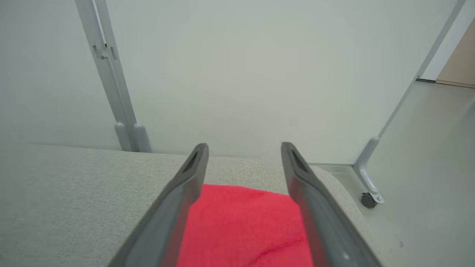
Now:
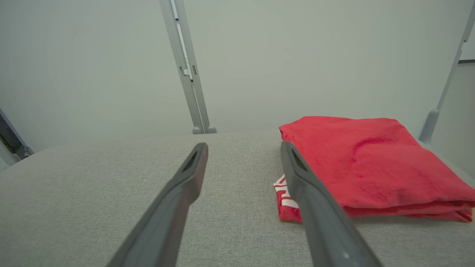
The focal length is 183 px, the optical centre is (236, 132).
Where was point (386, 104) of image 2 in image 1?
[330, 127]
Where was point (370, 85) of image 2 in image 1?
[317, 106]
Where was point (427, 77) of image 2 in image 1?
[374, 106]
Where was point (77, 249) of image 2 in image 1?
out of view
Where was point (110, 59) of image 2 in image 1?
out of view
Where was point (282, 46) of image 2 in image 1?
[228, 45]
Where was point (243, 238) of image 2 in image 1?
out of view
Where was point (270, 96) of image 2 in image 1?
[210, 100]
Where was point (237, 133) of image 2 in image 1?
[139, 163]
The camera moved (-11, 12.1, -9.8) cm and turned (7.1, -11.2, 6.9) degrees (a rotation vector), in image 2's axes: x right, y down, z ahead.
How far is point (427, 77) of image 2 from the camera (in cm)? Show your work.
Match in image 1: (374, 106)
Lens distortion: too large to triangulate
Depth ~ 64.8 cm
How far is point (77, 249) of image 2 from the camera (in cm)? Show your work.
Match in image 1: out of view, so can't triangulate
Depth ~ 23.0 cm
